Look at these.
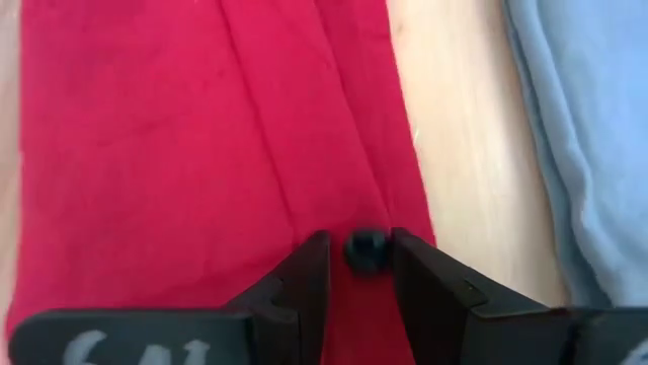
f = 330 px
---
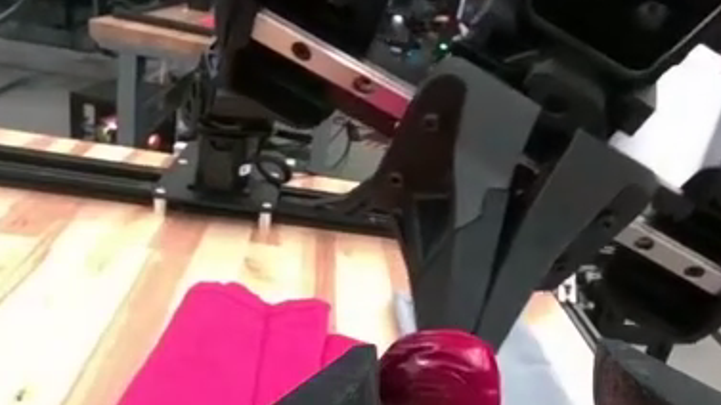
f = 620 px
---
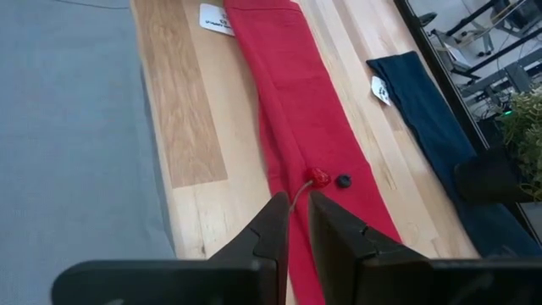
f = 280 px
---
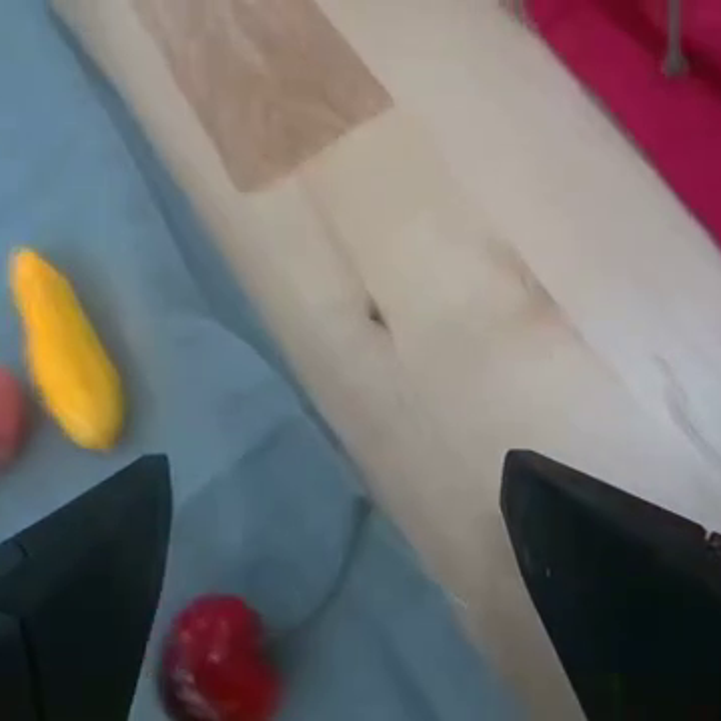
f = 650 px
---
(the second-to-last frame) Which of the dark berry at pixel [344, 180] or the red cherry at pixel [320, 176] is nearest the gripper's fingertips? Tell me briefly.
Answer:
The red cherry is nearest.
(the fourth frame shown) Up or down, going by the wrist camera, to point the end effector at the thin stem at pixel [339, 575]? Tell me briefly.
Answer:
Go down.
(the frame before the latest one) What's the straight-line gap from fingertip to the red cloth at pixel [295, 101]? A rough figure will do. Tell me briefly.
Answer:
The fingertips are 20 cm from the red cloth at pixel [295, 101].
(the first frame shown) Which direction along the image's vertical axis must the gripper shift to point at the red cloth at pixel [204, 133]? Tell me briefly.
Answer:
Up from the camera's view.
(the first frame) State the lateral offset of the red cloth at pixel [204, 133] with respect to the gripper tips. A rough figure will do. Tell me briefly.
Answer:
Around 5 cm to the left.
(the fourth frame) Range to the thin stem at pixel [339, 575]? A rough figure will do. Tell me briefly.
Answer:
Roughly 12 cm from the viewpoint.
